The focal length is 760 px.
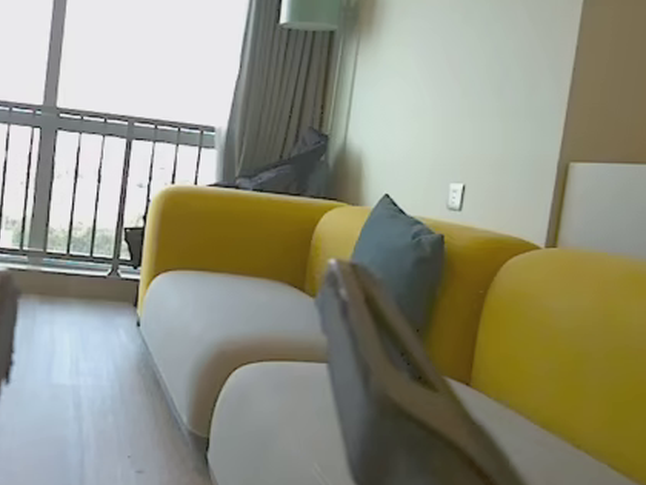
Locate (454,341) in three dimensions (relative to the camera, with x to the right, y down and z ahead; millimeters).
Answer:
(276, 213, 1800)

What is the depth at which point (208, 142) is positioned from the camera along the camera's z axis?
3.847 meters

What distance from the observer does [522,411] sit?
5.245 feet

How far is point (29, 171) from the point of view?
3533mm

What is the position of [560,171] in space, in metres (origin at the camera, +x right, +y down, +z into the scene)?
(0.603, -0.188, 2.143)

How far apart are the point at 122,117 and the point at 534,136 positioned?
213.6cm

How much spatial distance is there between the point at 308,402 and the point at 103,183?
2.526m

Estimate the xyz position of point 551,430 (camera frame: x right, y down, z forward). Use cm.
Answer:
(39.3, 33.0, 150.9)

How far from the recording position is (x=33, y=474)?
5.583 ft

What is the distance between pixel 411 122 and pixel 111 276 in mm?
1596

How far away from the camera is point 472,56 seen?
2.605 m

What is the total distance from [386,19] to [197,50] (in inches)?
40.18

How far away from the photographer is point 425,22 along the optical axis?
2.953m

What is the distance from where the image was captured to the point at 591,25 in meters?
2.156

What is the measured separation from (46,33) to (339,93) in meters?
1.451

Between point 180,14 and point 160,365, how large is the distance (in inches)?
84.67

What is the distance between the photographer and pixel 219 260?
280.5cm

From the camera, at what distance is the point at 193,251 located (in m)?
2.808
